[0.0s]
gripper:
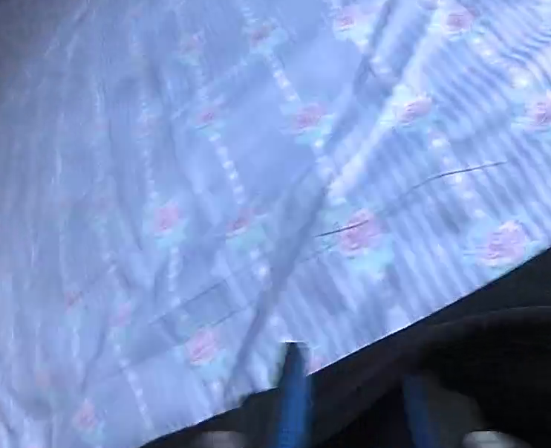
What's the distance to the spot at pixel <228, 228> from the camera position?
approx. 9.7 in

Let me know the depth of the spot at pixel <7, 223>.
approx. 16.6 in

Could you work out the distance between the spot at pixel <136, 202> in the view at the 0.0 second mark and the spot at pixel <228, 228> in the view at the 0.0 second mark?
approx. 3.5 in

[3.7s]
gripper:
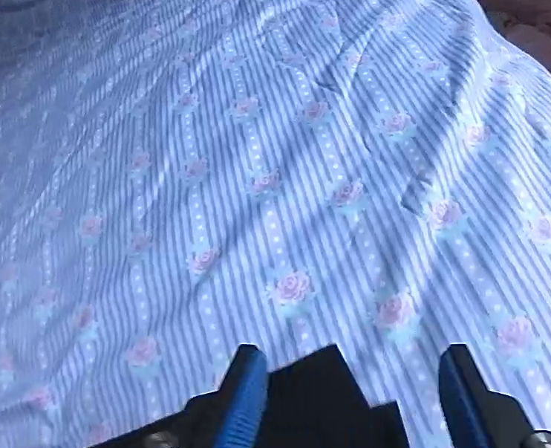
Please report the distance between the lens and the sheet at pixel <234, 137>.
approx. 14.5 in

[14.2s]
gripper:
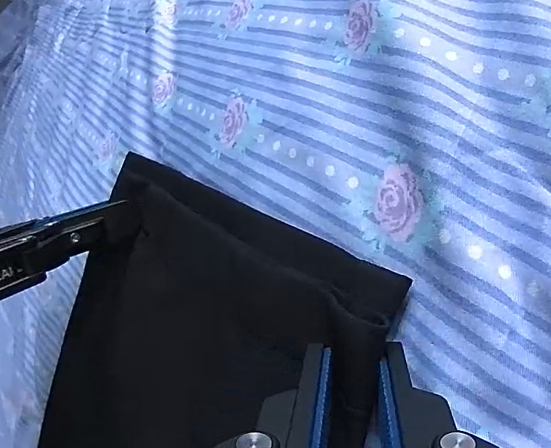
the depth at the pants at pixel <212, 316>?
approx. 6.6 in

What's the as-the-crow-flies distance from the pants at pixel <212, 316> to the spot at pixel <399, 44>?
approx. 4.6 in

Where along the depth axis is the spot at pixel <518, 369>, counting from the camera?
approx. 3.7 in

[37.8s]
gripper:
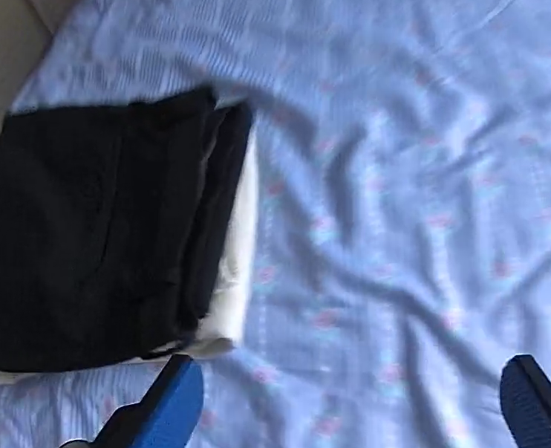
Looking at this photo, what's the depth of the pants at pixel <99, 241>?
approx. 13.6 in

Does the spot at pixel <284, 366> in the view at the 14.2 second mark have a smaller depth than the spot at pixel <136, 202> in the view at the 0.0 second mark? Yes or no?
yes

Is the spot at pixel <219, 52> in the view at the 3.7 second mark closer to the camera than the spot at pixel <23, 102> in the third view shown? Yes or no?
yes

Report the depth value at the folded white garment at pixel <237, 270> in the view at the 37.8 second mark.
approx. 14.3 in

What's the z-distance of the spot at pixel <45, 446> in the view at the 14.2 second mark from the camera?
approx. 8.9 in

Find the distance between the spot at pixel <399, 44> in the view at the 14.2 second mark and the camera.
approx. 5.6 in

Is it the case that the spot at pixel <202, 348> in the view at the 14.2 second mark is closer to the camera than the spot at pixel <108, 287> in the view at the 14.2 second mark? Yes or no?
yes

